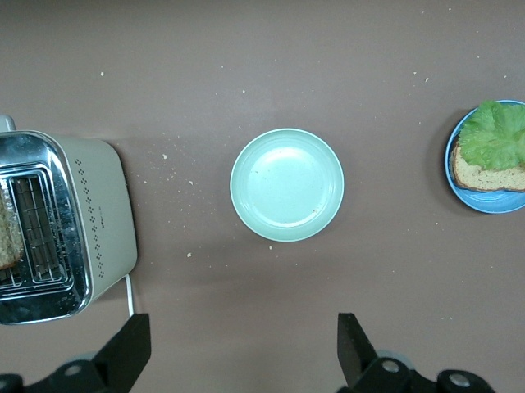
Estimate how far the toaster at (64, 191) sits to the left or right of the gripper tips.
Left: 9.5 inches.
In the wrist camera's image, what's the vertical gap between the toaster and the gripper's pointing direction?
Up: 2.0 inches.
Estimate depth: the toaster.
15.5 inches.
